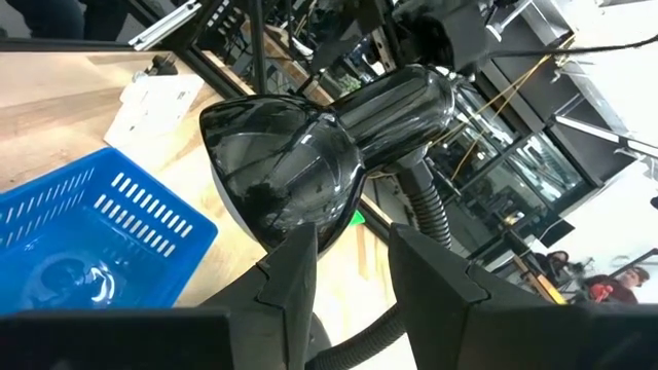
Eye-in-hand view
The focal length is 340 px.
Prompt: Is the blue basket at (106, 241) still farther away than 6 cm along the line the tool tip is pointing?
Response: Yes

Prompt: To point the jaws dead-on at the blue basket, how much should they move horizontally and vertically in the end effector's frame? Answer in cm. Round it. Count right and up as positive.
Response: (-19, -9)

